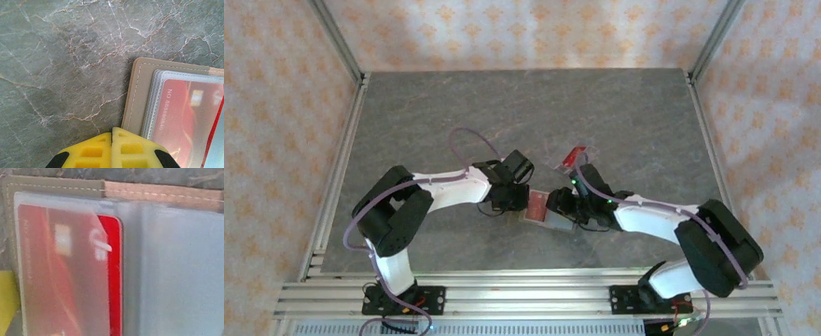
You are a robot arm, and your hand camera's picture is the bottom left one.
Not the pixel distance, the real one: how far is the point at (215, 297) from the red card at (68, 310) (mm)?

62mm

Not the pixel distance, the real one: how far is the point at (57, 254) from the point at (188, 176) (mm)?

61mm

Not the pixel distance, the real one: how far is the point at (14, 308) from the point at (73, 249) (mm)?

56mm

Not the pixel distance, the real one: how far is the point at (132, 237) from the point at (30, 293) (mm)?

65mm

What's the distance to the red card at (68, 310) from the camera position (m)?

0.134m

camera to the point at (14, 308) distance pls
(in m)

0.162m

